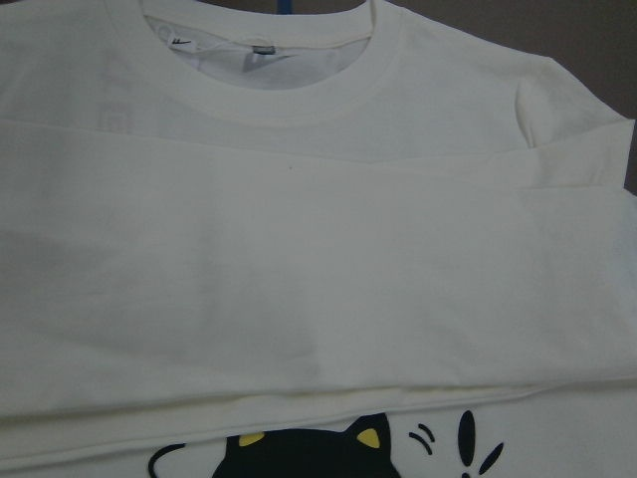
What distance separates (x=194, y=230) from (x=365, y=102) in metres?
0.18

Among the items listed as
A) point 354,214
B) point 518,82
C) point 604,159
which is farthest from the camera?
point 518,82

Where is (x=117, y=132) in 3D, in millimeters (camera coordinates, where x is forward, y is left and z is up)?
(294, 128, 69)

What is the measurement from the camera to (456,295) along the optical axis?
30.1 cm

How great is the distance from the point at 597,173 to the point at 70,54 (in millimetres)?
401

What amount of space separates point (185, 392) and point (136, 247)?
83 millimetres

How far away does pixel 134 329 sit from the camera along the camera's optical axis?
9.47 inches

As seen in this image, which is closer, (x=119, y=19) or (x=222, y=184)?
(x=222, y=184)

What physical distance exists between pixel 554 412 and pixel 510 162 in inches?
7.22

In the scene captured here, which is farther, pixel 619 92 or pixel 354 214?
pixel 619 92

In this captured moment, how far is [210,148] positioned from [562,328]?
260 millimetres

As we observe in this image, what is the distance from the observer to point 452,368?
28.6cm

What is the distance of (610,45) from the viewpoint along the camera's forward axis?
0.42 m

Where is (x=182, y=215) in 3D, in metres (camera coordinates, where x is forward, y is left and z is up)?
(0.270, 0.079, 0.015)

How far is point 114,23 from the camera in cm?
33.5

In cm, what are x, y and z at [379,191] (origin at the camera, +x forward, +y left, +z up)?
(32.4, -4.2, 3.5)

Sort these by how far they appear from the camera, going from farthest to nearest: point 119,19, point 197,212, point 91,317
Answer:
point 119,19, point 197,212, point 91,317

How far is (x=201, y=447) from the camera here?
0.24 meters

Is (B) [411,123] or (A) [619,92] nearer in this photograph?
(B) [411,123]

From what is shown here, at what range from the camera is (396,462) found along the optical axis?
0.26 m

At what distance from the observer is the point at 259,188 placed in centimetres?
29.6

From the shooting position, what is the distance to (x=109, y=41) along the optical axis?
1.074 feet

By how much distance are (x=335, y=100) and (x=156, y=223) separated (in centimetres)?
17.1
